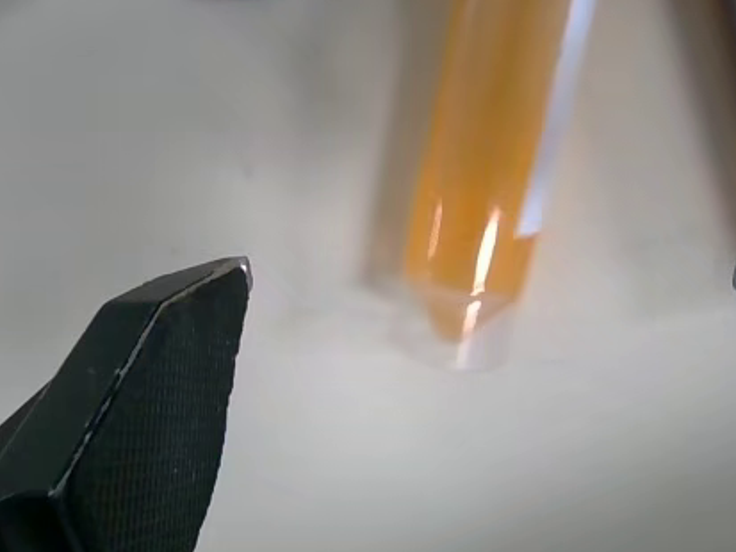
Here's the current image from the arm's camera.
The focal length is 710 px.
I want to know how far the surface at (606, 291) is from the camera. I need it in cm. -> approx. 16.6 cm
I need to know: is the surface at (662, 48) over 37 cm from the camera? -> no
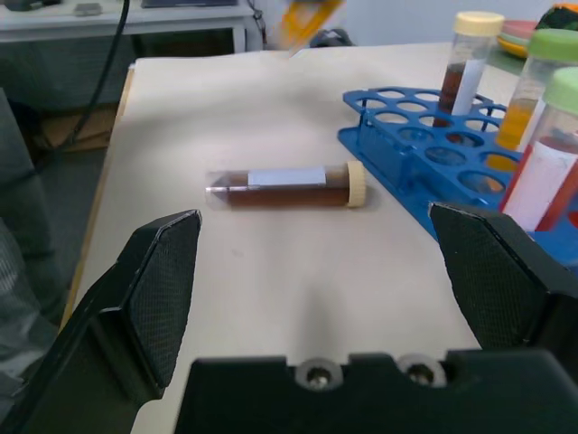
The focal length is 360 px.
I want to know how far the surface at (312, 308) is from the camera. I need it in cm. -> approx. 19.3 cm
I need to know: is the surface at (322, 264) over 40 cm from the camera? -> no
